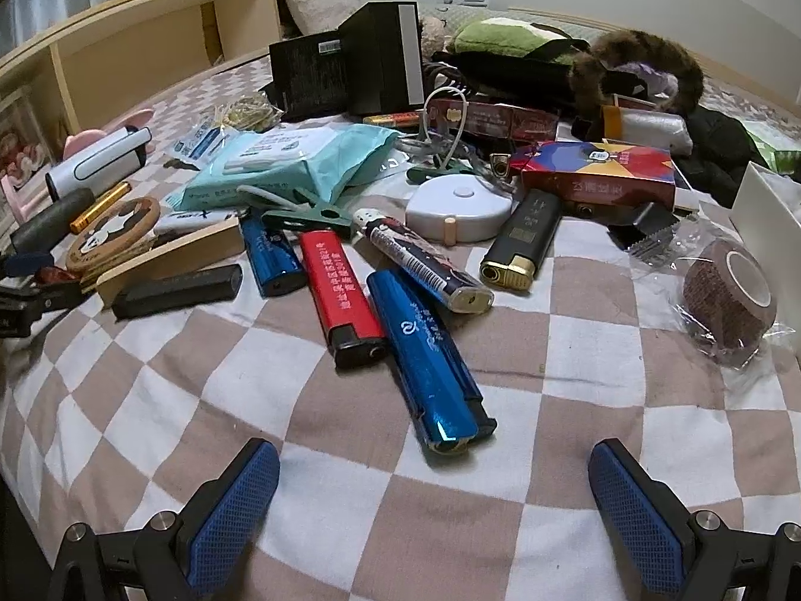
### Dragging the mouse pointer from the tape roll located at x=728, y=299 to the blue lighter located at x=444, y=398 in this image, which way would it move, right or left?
left

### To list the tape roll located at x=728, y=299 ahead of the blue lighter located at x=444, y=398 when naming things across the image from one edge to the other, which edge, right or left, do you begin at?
right

